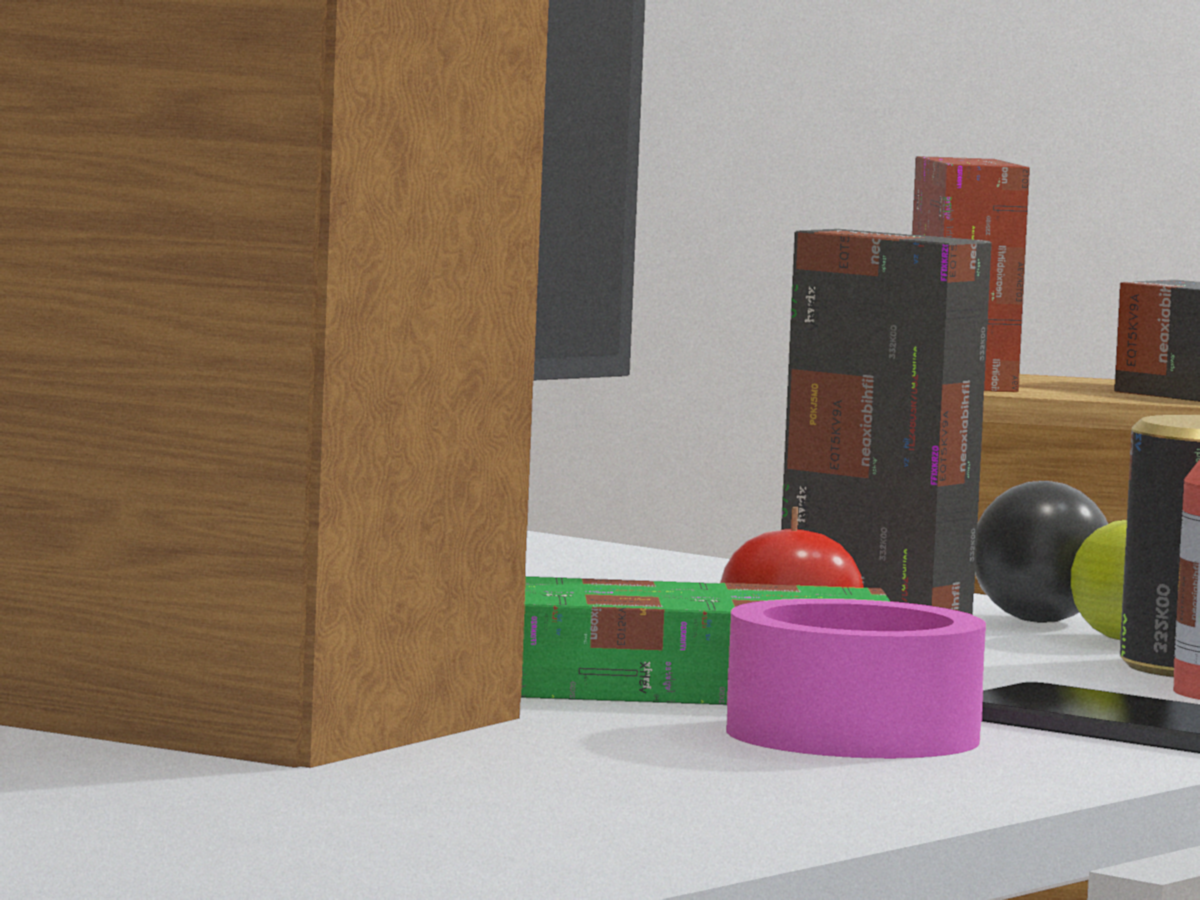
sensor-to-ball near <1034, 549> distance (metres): 2.2
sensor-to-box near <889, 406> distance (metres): 2.1
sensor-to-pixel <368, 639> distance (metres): 1.8
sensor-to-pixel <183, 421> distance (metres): 1.8
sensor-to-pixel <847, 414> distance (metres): 2.1
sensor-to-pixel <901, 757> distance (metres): 1.9
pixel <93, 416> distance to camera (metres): 1.8
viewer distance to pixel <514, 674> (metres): 1.9
